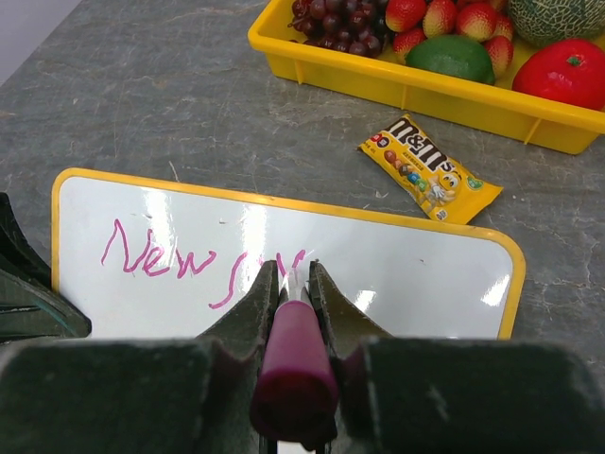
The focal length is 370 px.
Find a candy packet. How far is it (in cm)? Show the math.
Location: (448, 193)
Endpoints: (377, 133), (478, 212)
Span in the image = sqrt((478 - 377)^2 + (212 - 133)^2) = 128 px
Real span ≈ 12.4 cm
Depth = focal length * real span / span in the image = 370 * 12.4 / 128 = 35.8 cm
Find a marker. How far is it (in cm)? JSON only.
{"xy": [295, 399], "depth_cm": 6.5}
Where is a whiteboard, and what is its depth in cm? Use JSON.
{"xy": [154, 257], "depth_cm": 24.1}
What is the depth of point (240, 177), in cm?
40.3
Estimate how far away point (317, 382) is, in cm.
6.3
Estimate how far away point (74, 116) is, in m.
0.491
